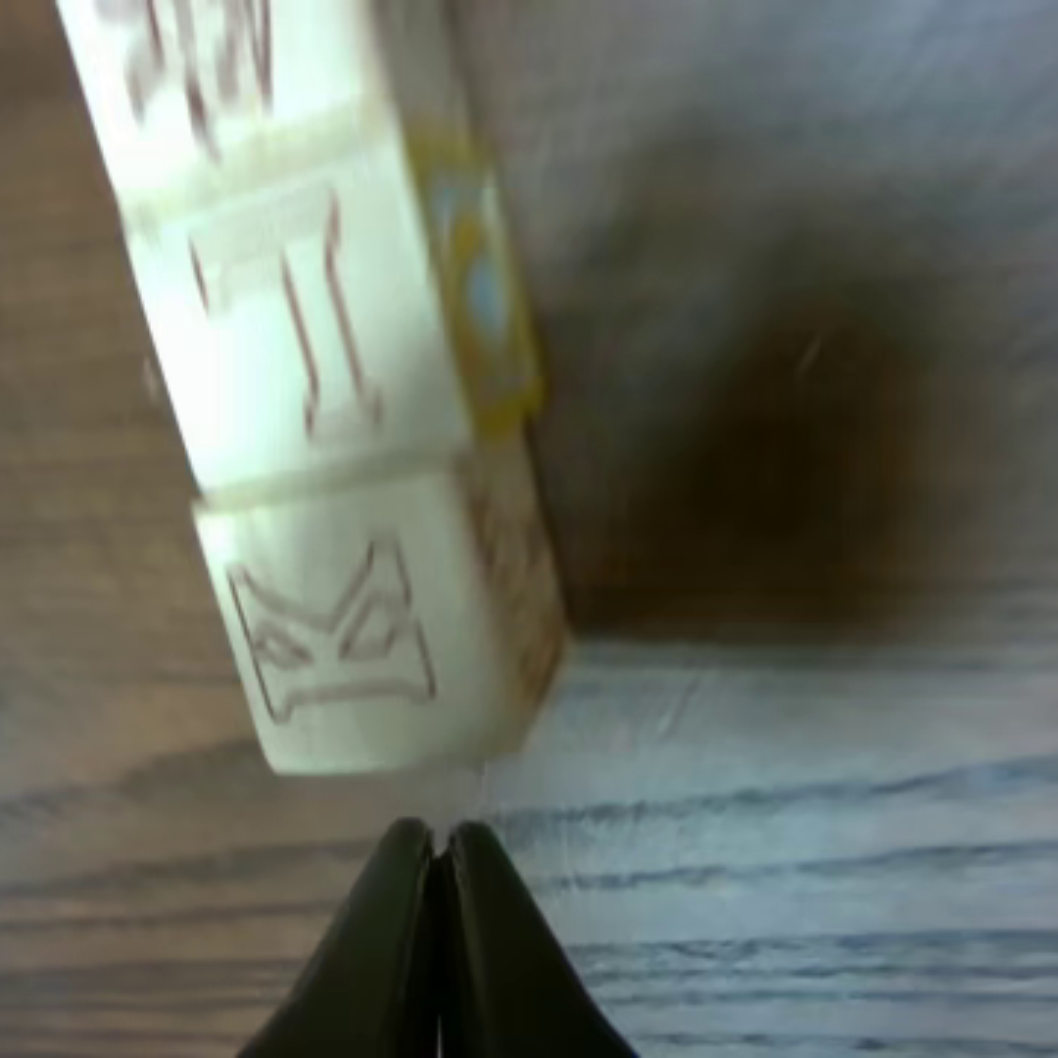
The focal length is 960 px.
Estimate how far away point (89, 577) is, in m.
0.143
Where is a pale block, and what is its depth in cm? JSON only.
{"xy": [230, 83], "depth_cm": 8.5}
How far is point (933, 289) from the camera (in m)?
0.098
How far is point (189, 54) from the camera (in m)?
0.086
